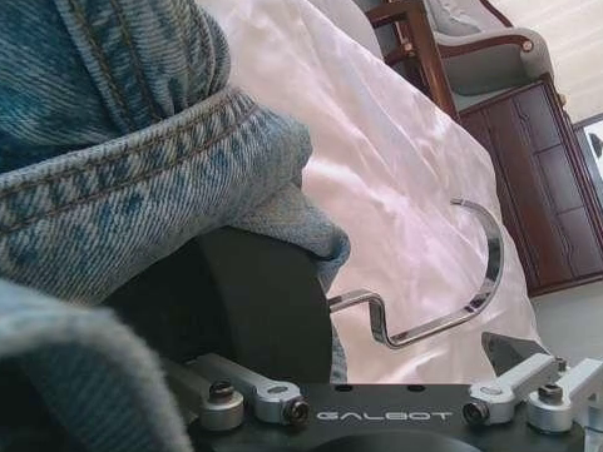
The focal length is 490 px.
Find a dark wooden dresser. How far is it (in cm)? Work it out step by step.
Position in the image: (554, 222)
Edge pixels: (504, 93), (579, 283)
Span in pixels = sqrt((579 - 504)^2 + (283 - 93)^2) = 204 px
True span ≈ 113.6 cm
Distance = focal length * true span / span in pixels = 490 * 113.6 / 204 = 272.9 cm
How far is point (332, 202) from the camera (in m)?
0.466
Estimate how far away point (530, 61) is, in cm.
260.9
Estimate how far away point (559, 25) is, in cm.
313.8
